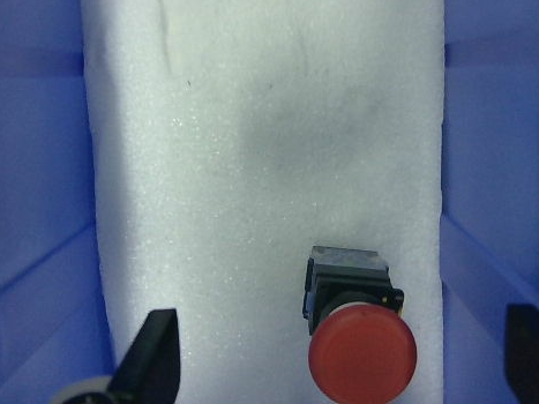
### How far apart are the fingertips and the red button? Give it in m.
0.031

